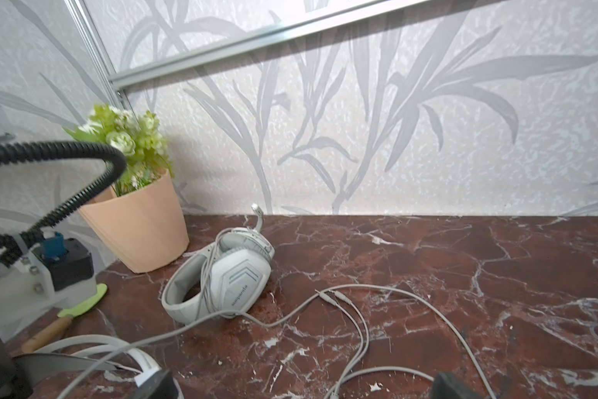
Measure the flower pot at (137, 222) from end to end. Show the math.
Actual size ≈ 18.0 cm
Opposite edges: (125, 194), (151, 270)
Size in pixels = √((151 − 125)² + (270 − 194)²) = 80 px
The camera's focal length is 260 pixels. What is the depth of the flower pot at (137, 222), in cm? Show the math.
Depth = focal length × actual size ÷ size in pixels = 260 × 18.0 ÷ 80 = 58.5 cm
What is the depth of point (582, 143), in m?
0.468
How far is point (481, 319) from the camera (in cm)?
35.8
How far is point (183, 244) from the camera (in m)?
0.662
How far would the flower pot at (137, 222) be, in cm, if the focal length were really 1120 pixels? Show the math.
Depth = focal length × actual size ÷ size in pixels = 1120 × 18.0 ÷ 80 = 252.0 cm
